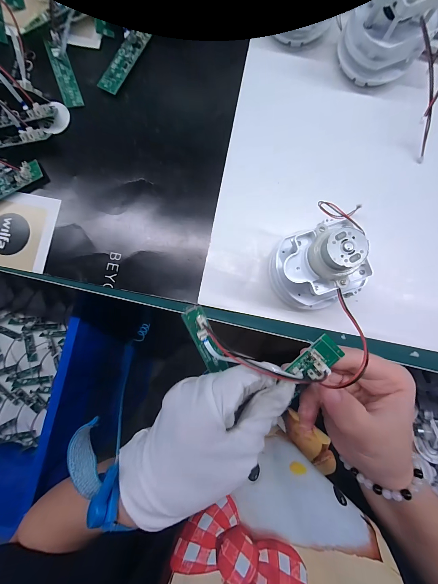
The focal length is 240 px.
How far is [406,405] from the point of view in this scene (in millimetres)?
157

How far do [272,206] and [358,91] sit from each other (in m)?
0.141

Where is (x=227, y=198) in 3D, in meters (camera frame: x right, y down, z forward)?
(0.008, -0.089, 0.228)

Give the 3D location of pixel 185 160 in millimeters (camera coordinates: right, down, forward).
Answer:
(-33, -128, 234)

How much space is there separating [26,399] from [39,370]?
0.226ft

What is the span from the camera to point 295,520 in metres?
0.185

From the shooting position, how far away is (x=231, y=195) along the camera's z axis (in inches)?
9.00

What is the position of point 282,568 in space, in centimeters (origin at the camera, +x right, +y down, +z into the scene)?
(4.4, 19.0, 16.4)

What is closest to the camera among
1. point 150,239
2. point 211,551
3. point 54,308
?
point 211,551

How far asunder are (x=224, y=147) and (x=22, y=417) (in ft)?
2.264

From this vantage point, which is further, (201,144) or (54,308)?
(54,308)

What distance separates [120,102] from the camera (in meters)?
0.243

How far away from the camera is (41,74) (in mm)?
258

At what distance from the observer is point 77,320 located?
411 mm

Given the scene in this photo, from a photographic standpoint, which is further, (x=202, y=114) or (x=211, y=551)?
(x=202, y=114)

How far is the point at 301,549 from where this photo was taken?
17.3 cm

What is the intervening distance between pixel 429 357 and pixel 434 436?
0.444m

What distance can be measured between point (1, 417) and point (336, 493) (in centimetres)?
70.6

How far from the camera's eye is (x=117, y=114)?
0.243m

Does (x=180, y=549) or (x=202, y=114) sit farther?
(x=202, y=114)

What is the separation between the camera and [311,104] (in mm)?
237

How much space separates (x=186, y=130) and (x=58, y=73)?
147mm

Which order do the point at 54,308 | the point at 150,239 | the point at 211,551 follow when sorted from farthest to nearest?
the point at 54,308
the point at 150,239
the point at 211,551
